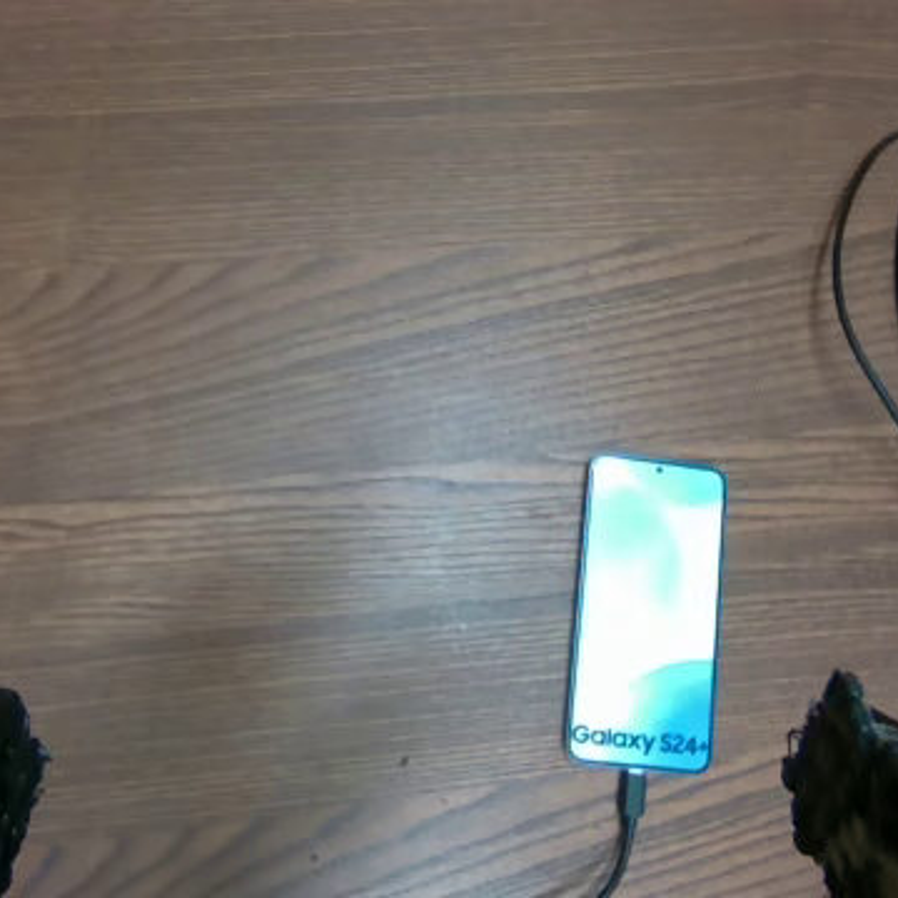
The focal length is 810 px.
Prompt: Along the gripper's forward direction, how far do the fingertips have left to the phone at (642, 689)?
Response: ~0.247 m

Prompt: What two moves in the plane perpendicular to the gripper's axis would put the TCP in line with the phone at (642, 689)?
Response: 0.108 m to the right, 0.220 m down

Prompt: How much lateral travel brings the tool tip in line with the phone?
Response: 0.108 m to the right

